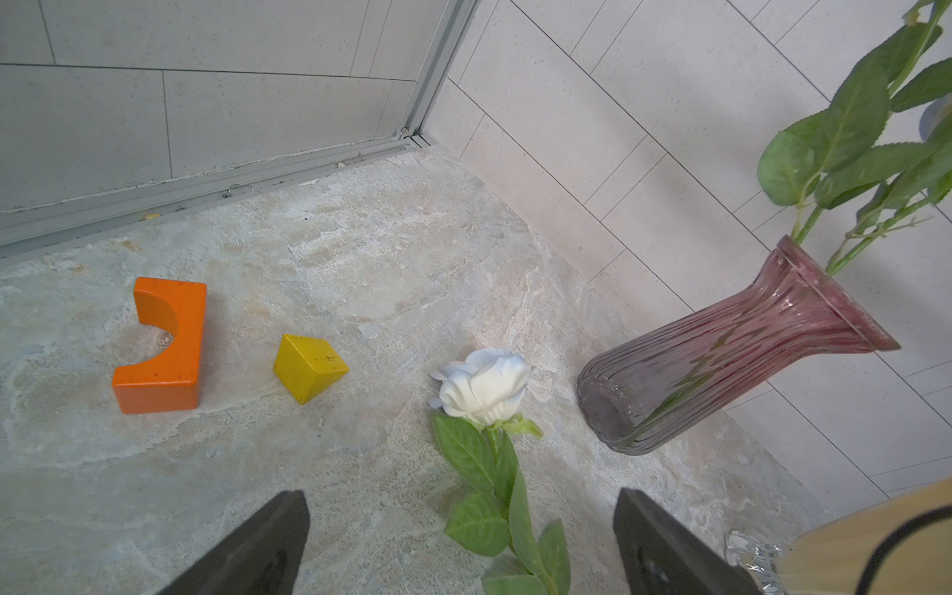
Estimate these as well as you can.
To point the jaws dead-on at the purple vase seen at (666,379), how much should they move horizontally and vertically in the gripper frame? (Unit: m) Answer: Move the gripper 0.183 metres right and 0.100 metres down.
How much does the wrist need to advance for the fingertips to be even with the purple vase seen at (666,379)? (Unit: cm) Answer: About 18.0 centimetres, forward only.
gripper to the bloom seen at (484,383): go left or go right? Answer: The answer is right.
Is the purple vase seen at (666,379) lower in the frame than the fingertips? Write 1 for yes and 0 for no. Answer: 0.
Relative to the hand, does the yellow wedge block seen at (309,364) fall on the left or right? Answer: That's left.
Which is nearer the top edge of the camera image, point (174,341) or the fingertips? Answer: Point (174,341) is closer to the top edge than the fingertips.
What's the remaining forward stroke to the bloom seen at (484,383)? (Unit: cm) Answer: Roughly 13.4 centimetres.
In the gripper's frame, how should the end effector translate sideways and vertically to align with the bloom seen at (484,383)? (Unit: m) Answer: Aligning the claw with the bloom seen at (484,383) in the end effector's frame takes 0.015 metres right and 0.068 metres down.
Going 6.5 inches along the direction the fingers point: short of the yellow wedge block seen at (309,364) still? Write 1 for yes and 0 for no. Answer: 0
